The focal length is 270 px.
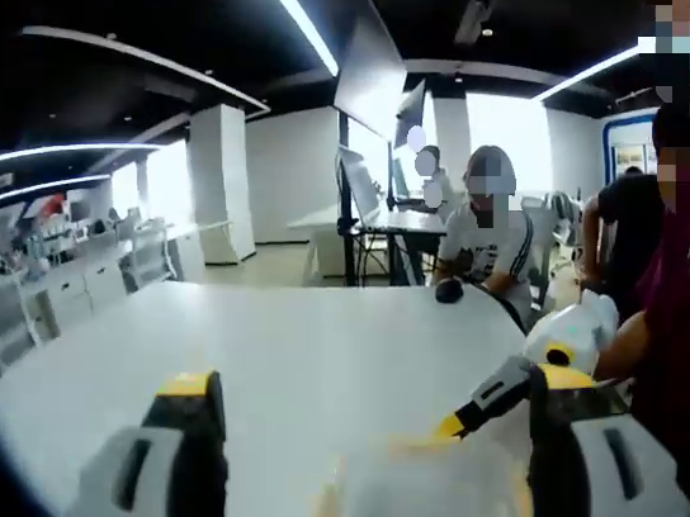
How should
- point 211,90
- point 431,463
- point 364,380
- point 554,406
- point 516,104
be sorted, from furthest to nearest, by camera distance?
point 516,104 > point 211,90 > point 364,380 > point 431,463 > point 554,406

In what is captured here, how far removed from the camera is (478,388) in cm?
21.1

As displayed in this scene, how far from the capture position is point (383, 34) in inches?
24.97

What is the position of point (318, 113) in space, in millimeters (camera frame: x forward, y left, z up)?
(4433, 539, 2677)

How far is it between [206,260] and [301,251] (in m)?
1.636

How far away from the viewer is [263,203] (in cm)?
488.1

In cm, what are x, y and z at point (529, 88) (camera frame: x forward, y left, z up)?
(328.4, -332.0, 316.8)

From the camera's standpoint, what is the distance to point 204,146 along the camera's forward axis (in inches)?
143.69

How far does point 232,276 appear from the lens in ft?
11.422

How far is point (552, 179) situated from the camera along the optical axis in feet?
12.435

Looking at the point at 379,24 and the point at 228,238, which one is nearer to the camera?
the point at 379,24

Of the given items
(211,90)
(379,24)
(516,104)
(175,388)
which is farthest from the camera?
(516,104)

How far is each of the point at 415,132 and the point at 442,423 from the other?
4.801 feet

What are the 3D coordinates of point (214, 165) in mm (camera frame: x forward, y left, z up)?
(3705, 2098, 1440)

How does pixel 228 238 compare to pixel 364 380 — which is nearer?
pixel 364 380

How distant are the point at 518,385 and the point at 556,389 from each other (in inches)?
6.72

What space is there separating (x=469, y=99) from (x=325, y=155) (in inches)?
113.18

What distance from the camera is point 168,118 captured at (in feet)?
11.829

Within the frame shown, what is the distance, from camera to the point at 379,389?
0.348m

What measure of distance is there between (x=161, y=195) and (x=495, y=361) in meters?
6.046

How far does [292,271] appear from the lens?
3.485m

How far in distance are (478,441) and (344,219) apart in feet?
2.473

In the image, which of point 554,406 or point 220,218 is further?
point 220,218
